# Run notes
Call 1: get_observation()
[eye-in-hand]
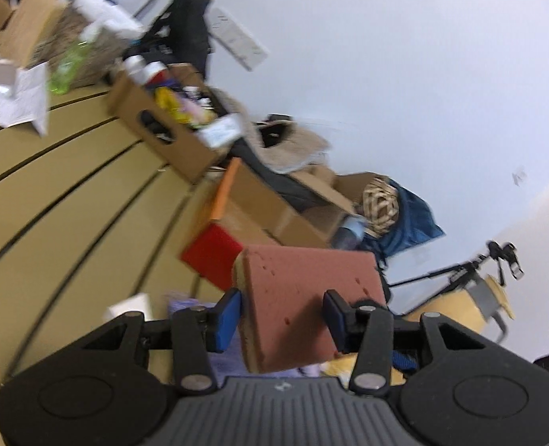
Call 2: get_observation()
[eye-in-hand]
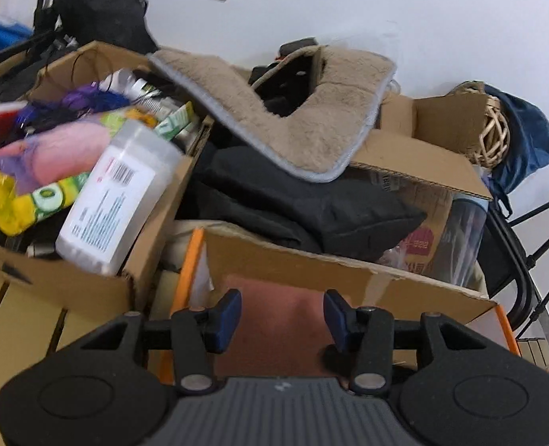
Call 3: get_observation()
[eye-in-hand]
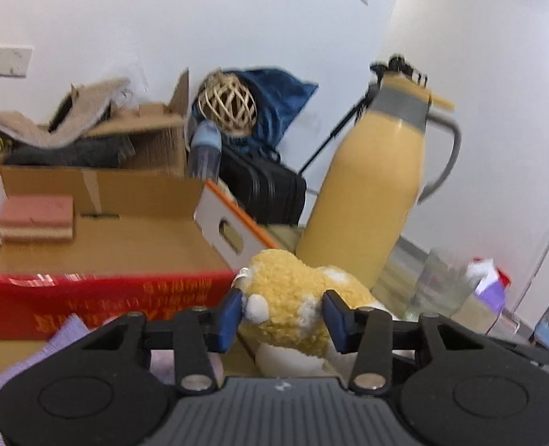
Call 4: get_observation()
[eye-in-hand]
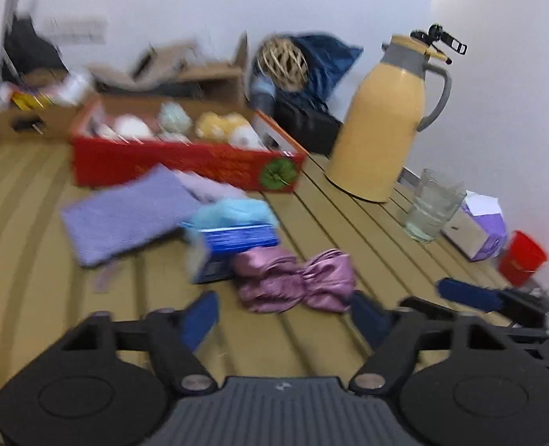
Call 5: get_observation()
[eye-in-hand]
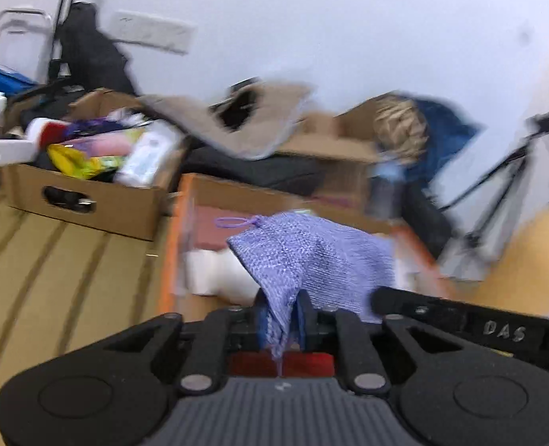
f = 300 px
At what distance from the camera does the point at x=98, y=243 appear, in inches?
11.5
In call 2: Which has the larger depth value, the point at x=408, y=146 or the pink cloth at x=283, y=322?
point at x=408, y=146
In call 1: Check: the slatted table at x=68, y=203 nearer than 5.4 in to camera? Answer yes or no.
No
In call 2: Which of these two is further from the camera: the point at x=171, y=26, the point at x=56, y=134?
point at x=171, y=26
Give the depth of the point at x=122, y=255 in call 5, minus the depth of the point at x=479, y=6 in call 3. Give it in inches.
-48.3
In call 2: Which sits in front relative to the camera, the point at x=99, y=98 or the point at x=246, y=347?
point at x=246, y=347
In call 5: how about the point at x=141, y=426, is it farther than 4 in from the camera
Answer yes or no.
No
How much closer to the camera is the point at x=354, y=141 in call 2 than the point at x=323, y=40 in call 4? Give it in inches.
24.6
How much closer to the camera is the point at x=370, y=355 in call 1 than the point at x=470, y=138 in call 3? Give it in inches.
67.1
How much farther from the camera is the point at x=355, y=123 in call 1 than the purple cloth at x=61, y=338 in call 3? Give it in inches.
34.4
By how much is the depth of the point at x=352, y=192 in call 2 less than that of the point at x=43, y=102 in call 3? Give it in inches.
14.8
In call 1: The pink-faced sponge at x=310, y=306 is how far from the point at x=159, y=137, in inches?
15.2
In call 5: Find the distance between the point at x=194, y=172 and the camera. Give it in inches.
16.8
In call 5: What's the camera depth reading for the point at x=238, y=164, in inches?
16.5
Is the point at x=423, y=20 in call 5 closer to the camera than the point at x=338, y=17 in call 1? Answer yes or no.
Yes
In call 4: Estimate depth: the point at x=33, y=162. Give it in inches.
13.4
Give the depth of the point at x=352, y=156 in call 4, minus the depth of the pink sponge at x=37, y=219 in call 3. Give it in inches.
9.6
